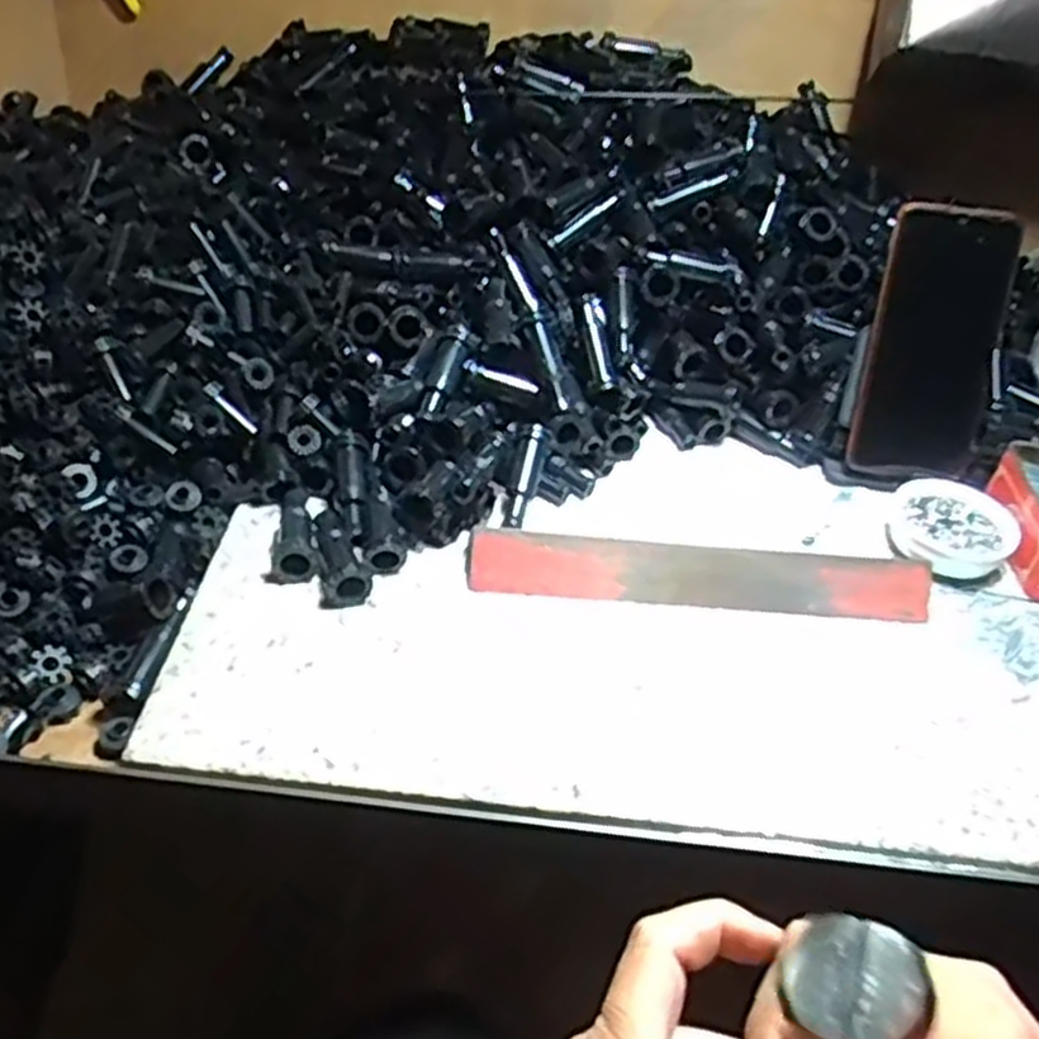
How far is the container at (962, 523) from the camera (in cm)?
60.0
